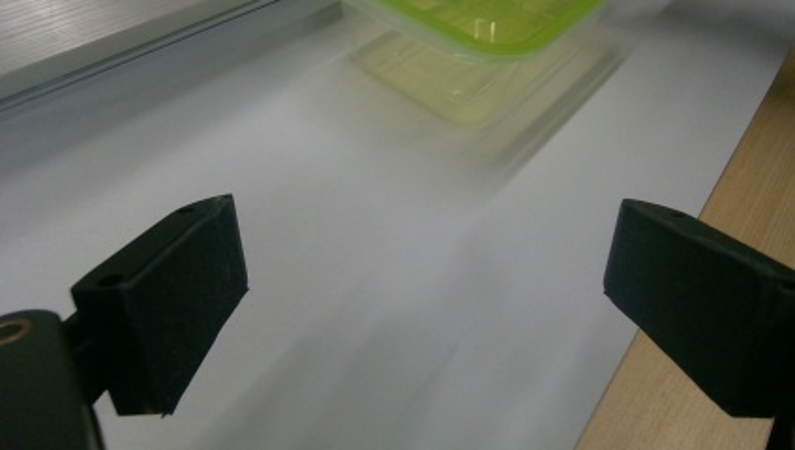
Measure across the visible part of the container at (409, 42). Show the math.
Real span ≈ 12.1 cm
Opposite edges: (359, 62), (567, 62)
Apparent span = 567 - 359 = 208 px
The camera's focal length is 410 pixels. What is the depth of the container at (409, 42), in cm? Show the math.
Distance = focal length * real span / apparent span = 410 * 12.1 / 208 = 23.9 cm
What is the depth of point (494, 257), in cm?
15.6
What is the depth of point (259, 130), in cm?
18.4
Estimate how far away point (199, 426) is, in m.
0.115
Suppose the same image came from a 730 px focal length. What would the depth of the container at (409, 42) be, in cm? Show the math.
Distance = focal length * real span / apparent span = 730 * 12.1 / 208 = 42.5 cm
